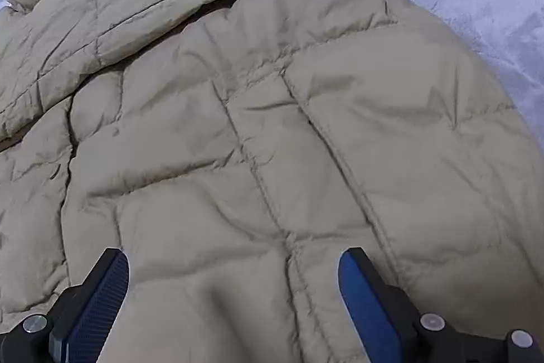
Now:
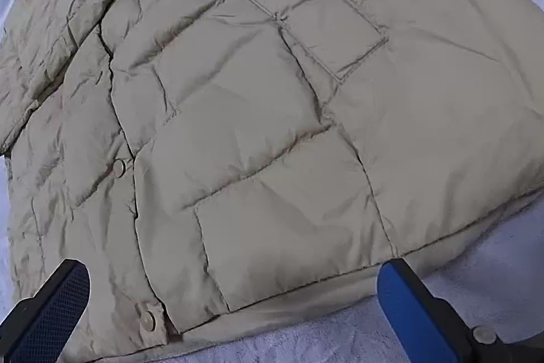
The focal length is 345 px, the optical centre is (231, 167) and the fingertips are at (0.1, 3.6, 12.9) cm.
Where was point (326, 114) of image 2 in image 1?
out of view
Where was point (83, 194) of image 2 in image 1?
[14, 307]
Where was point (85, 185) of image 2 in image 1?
[17, 300]
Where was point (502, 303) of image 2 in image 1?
out of view
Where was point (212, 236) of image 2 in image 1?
out of view
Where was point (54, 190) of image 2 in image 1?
out of view
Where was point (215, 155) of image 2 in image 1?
out of view
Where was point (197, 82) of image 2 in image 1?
[163, 271]
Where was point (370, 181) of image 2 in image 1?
out of view
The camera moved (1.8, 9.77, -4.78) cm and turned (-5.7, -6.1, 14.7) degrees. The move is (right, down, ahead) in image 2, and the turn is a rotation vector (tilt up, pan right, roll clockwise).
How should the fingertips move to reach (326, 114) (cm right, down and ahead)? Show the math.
Same point in image 1: out of view, so can't triangulate
Depth by eye ~ 16.8 cm
Right of the camera ~ 4.8 cm
Down from the camera ~ -2.7 cm
Offset = (right, down, depth) - fingertips = (4.8, -2.7, 16.8) - (0.1, 3.6, 12.9) = (4.7, -6.3, 3.9) cm
Between the fingers? no
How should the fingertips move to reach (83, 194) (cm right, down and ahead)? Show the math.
Same point in image 1: (14, 307)
Lens distortion: too large to triangulate
Depth by eye ~ 28.4 cm
Right of the camera ~ -13.1 cm
Down from the camera ~ 2.4 cm
Offset = (right, down, depth) - fingertips = (-13.1, 2.4, 28.4) - (0.1, 3.6, 12.9) = (-13.2, -1.2, 15.5) cm
Between the fingers? no
